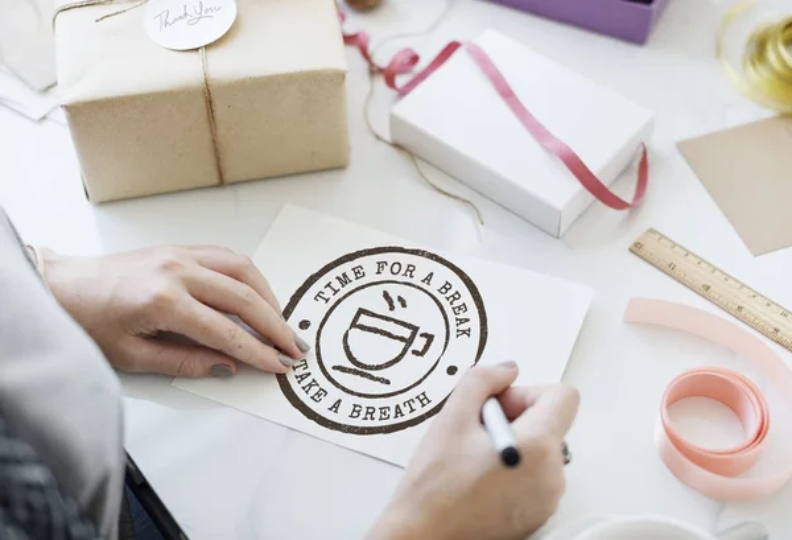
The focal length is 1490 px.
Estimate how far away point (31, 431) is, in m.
0.719
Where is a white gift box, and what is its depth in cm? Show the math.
Position in the image: (504, 144)
Edges: (396, 104), (634, 155)
Size in the image = √((634 − 396)² + (155 − 104)²) = 243 px
Real size ≈ 15.9 cm
Depth = focal length × real size / size in the image = 1490 × 15.9 / 243 = 97.5 cm
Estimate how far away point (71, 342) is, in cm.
74.2
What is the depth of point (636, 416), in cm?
86.3
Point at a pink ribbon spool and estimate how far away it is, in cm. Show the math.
Position in the image: (729, 398)
Edges: (687, 371), (753, 465)
Size in the image = √((753 − 687)² + (465 − 371)²) = 115 px
Real size ≈ 6.5 cm
Depth = focal length × real size / size in the image = 1490 × 6.5 / 115 = 84.2 cm
